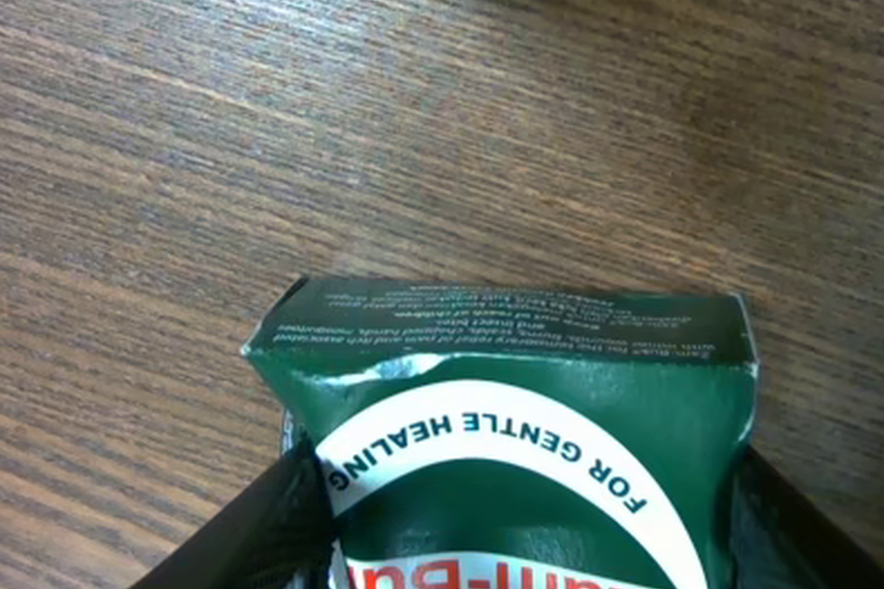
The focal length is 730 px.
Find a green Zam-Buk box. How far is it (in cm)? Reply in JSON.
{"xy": [524, 417], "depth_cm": 8.5}
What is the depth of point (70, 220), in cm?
11.6
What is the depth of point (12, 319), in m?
0.121
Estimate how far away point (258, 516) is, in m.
0.071
